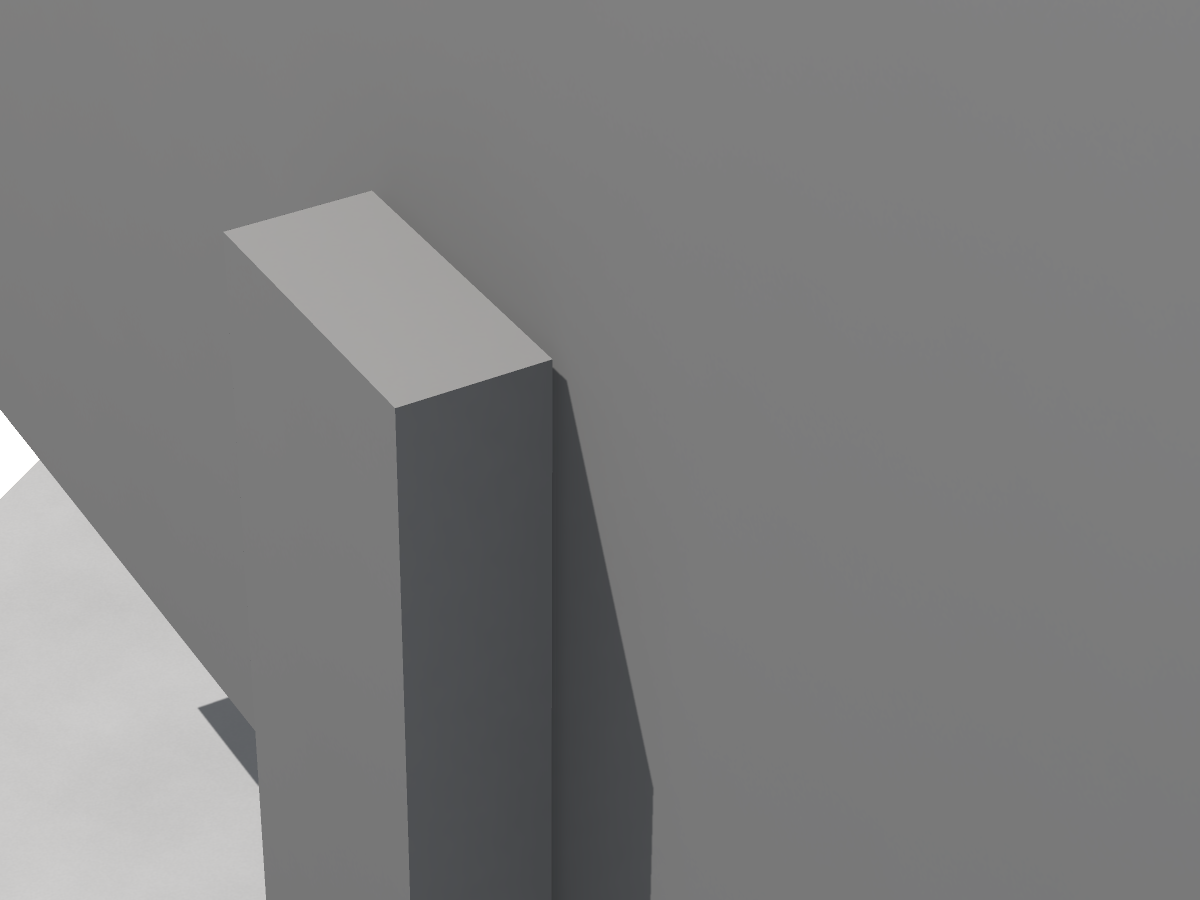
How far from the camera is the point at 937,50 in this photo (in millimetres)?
352

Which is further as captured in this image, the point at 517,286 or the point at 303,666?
the point at 303,666

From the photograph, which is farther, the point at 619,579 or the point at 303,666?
the point at 303,666

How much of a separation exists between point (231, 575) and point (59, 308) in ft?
0.264

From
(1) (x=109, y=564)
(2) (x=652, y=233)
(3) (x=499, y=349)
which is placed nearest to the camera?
(2) (x=652, y=233)

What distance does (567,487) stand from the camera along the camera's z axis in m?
0.468

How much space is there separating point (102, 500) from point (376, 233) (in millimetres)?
200

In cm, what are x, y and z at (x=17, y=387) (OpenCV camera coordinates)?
(-12.5, -1.3, 69.8)

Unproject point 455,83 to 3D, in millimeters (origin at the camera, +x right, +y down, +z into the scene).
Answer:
(-21, -52, 462)

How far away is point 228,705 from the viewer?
83.6cm

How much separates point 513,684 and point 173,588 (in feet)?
0.569

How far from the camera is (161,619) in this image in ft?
2.841

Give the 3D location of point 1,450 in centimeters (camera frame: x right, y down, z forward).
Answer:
(-43.1, 0.0, 233.2)

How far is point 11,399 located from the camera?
704mm

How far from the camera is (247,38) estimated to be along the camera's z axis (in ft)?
1.724

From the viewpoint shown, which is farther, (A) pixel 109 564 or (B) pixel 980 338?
(A) pixel 109 564

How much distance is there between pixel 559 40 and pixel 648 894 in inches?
5.23

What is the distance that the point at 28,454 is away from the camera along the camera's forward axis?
232.8cm

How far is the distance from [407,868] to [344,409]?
0.251 ft

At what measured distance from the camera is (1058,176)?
0.339 meters

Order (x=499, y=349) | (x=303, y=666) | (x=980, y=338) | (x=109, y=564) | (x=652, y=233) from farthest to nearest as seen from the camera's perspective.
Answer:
(x=109, y=564) → (x=303, y=666) → (x=499, y=349) → (x=652, y=233) → (x=980, y=338)

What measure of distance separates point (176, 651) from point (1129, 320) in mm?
549

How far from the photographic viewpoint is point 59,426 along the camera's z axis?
679 millimetres
